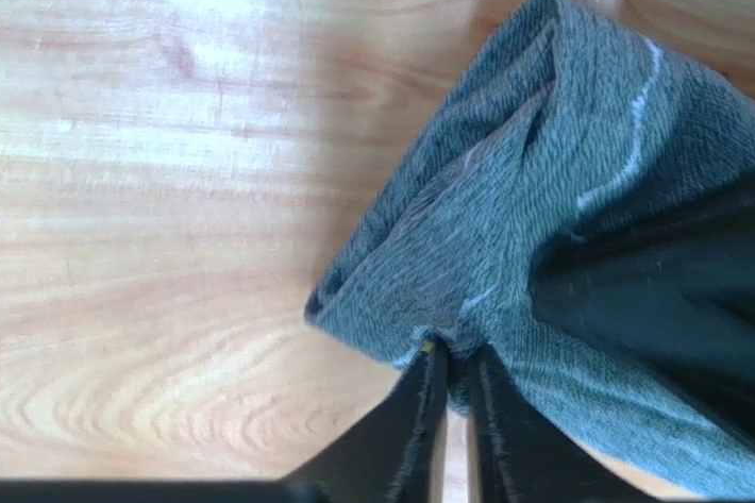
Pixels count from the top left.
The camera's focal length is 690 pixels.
To line up with the cloth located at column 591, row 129, the gripper must shift right.
